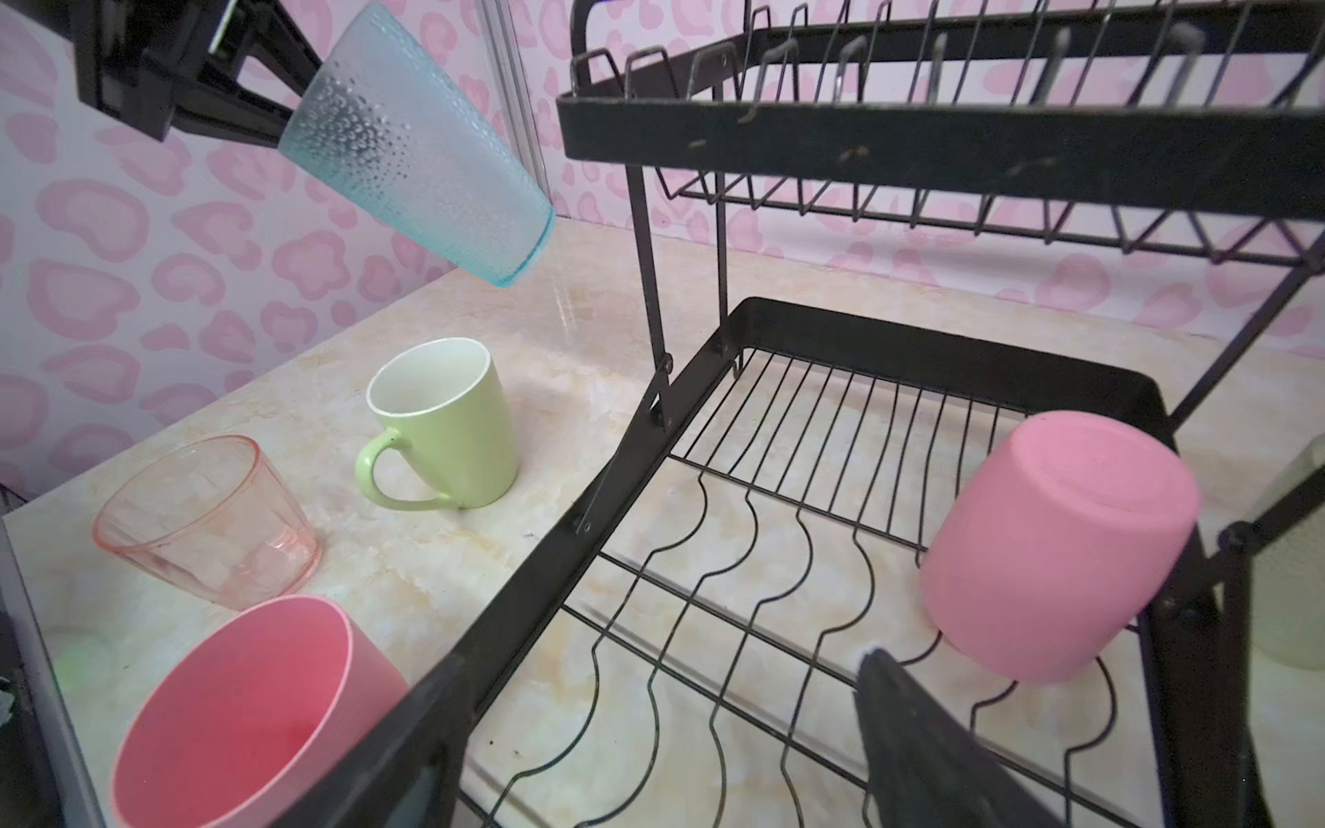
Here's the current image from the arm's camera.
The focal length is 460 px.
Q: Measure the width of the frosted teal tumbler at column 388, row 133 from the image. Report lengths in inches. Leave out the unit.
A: 2.7
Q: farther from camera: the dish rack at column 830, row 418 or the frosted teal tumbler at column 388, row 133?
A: dish rack
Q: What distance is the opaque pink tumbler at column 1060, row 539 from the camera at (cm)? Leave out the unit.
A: 17.6
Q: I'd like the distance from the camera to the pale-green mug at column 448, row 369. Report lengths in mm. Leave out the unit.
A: 356
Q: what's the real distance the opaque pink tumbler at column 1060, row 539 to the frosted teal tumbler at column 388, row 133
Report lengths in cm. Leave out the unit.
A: 31.7
